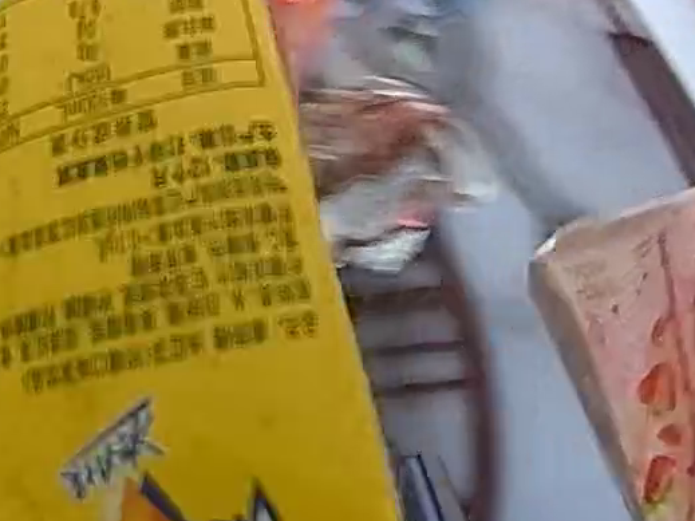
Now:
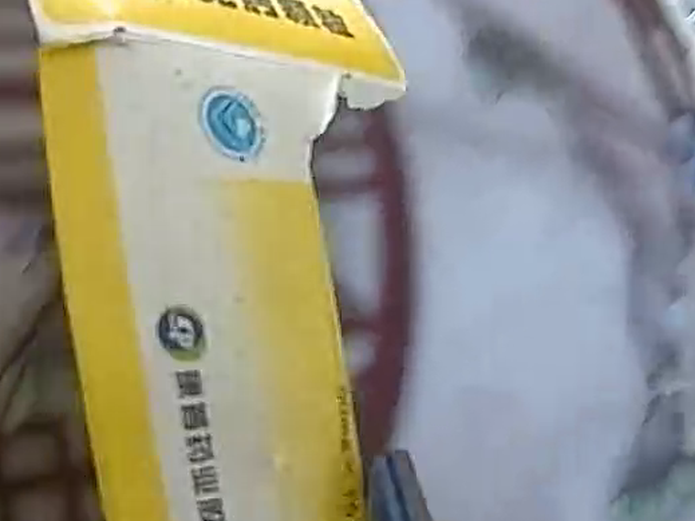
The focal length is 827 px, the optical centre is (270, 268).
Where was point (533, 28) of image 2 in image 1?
[602, 207]
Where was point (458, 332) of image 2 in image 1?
[539, 504]
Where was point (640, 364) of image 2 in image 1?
out of view
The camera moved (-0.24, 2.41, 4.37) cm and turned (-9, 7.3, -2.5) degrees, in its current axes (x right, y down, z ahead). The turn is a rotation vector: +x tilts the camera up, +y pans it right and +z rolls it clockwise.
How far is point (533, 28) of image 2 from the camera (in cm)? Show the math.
Match in image 1: (602, 207)
Lens distortion: too large to triangulate
Depth by eye ≈ 35.8 cm
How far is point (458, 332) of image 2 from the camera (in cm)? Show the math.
Match in image 1: (539, 504)
Lens distortion: too large to triangulate
Depth by eye ≈ 27.3 cm
